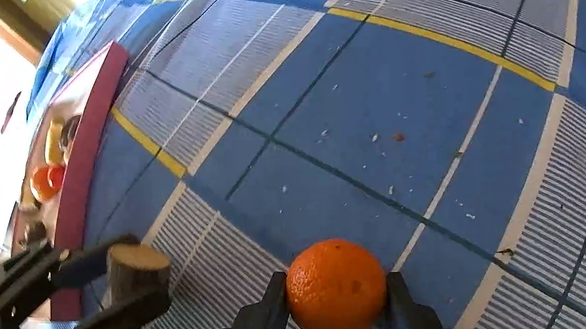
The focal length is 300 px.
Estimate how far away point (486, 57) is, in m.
0.148
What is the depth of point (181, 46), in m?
0.224
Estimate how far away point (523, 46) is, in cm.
14.4
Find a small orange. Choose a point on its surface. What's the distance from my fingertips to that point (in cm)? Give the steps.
Where the fingertips would meet: pixel (338, 282), depth ≈ 12.9 cm
Small orange: pixel (335, 287), depth ≈ 9.8 cm
Ahead = object depth − fingertip depth = 9.8 − 12.9 = -3.1 cm
Right of the fingertips ≈ -0.1 cm
Down from the fingertips ≈ -0.7 cm
Total distance = √(ahead² + right² + down²) = √((-3.1)² + (-0.1)² + (-0.7)²) = 3.2 cm
